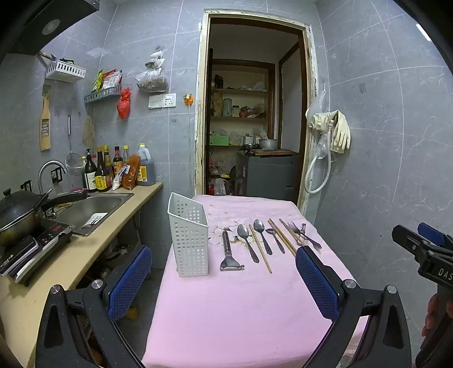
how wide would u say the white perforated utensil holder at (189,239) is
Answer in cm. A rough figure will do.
7
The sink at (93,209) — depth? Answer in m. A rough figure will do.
0.79
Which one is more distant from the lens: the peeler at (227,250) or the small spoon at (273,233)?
small spoon
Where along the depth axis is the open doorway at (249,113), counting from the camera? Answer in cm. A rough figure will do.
212
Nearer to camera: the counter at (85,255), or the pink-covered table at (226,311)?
pink-covered table
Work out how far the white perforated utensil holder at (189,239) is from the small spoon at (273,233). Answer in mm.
324
